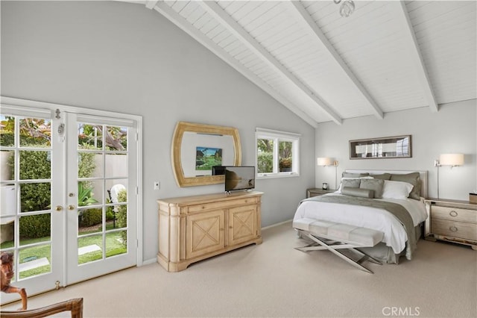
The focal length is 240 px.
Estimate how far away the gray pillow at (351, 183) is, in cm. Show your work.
Opposite edges: (340, 183), (360, 183)
True size ≈ 37.6 cm
Size in pixels = 360 − 340 = 20 px
Distance = focal length × true size / size in pixels = 240 × 37.6 / 20 = 451.2 cm
